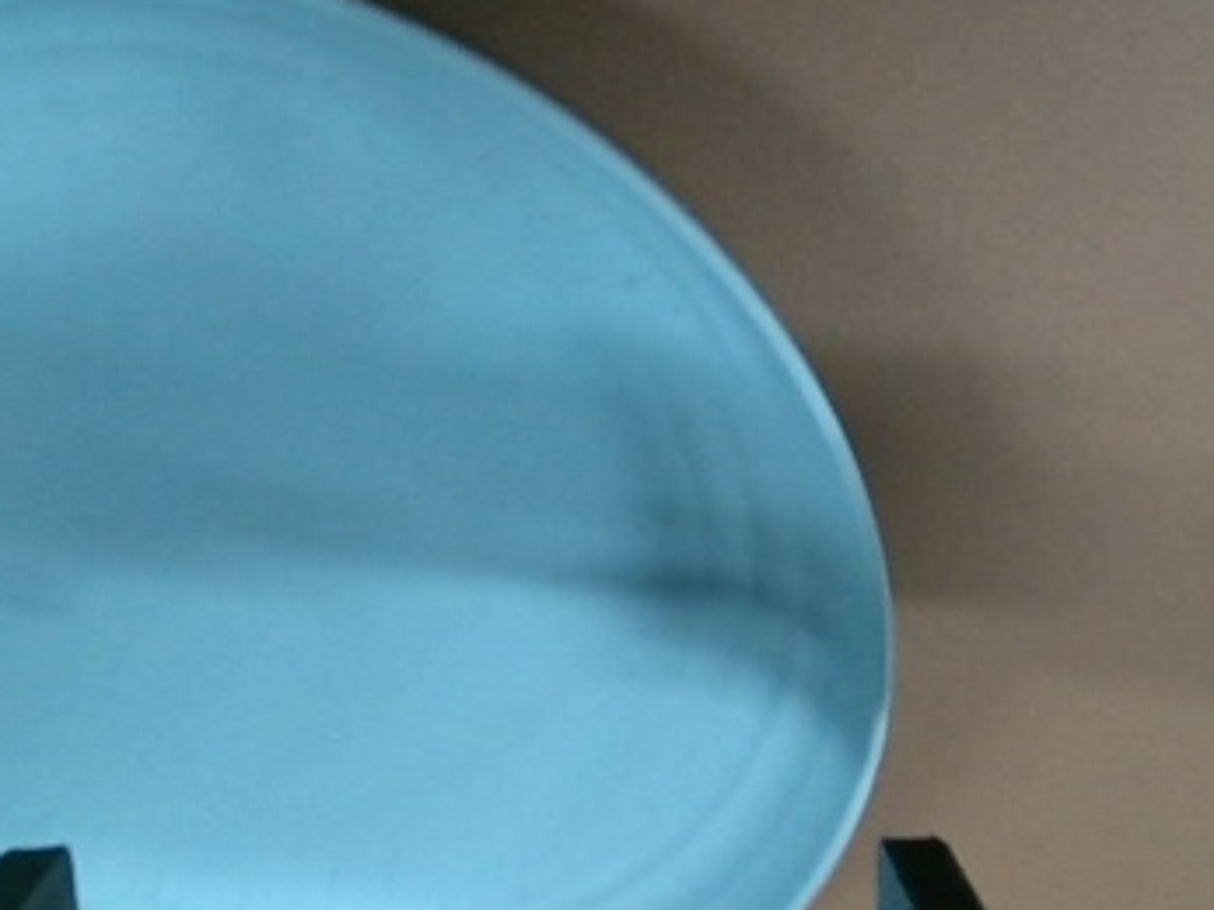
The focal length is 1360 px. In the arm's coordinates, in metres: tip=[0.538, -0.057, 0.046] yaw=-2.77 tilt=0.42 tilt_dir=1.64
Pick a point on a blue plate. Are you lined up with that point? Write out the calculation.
Blue plate: pixel (92, 397)
Going straight down, the gripper lands at: (533, 624)
Offset right in the image ≈ -0.061 m
Offset up in the image ≈ 0.036 m
Image right, in the arm's axes = (cos(yaw), sin(yaw)) = (cos(-2.77), sin(-2.77)) = (-0.932, -0.363)
Image up, in the arm's axes = (-sin(yaw), cos(yaw)) = (0.363, -0.932)
Move = offset right · image right + offset up · image up = -0.061 · (-0.932, -0.363) + 0.036 · (0.363, -0.932) = (0.070, -0.011) m
Goal = tip + move = (0.538, -0.057) + (0.070, -0.011) = (0.608, -0.068) m
Length of the move = √(0.070² + (-0.011)²) = 0.071 m
Lined up (within 0.02 m)? 0.071 ≥ 0.02, so no
